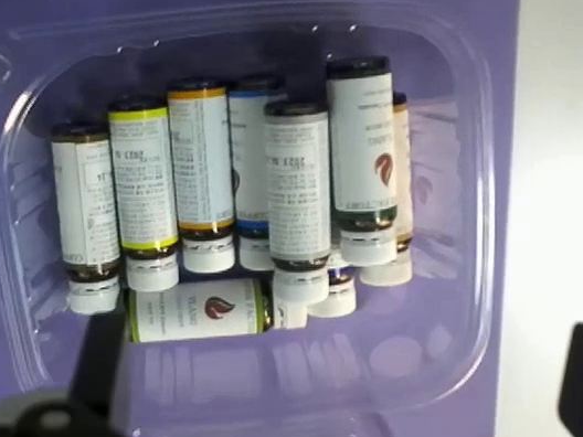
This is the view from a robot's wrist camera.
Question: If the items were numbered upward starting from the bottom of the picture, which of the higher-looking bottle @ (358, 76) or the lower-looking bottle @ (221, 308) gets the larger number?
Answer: the higher-looking bottle

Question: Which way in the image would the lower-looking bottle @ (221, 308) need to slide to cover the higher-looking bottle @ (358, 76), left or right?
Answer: right

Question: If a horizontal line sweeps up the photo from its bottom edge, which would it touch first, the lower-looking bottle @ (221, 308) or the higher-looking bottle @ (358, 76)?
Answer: the lower-looking bottle

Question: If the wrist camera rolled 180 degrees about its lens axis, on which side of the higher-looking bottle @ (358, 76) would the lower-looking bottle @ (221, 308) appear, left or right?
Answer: right

